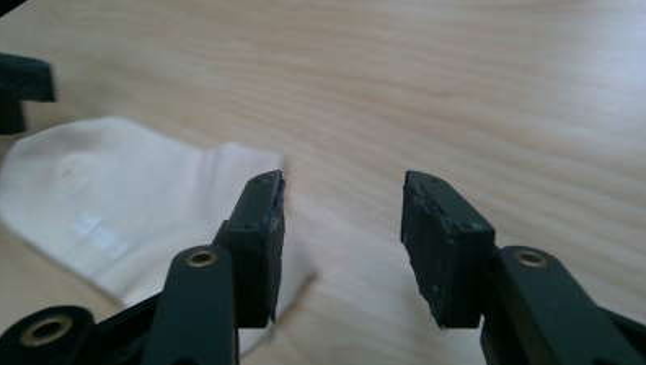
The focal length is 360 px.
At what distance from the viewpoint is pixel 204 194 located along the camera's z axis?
0.171 m

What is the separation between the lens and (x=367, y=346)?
12.1 centimetres

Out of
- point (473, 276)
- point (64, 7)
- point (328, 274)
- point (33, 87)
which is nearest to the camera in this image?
point (473, 276)

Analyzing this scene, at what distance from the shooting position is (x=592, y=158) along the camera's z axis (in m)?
0.143

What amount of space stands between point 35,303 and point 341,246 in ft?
0.467

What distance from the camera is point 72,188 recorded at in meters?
0.193

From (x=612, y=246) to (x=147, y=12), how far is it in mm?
354

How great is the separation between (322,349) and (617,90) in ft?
0.552

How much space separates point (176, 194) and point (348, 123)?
93mm

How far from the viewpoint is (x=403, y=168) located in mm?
159

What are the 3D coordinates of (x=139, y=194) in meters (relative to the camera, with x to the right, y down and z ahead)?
(-0.095, 0.006, 0.182)

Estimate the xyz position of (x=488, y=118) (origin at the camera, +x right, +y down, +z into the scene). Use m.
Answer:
(0.076, -0.030, 0.165)

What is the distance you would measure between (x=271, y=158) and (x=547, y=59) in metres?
0.146

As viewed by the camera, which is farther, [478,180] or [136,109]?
[136,109]

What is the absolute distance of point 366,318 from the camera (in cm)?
12.6

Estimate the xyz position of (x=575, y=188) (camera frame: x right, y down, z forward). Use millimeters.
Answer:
(97, 2, 137)

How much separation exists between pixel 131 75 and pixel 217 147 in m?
0.116

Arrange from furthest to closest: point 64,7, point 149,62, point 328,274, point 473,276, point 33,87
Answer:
point 64,7 → point 149,62 → point 33,87 → point 328,274 → point 473,276

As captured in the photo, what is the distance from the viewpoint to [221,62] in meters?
0.236

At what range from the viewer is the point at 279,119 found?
0.192m

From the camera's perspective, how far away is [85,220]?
17.8cm

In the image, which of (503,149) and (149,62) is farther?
(149,62)

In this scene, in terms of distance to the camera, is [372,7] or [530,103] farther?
[372,7]
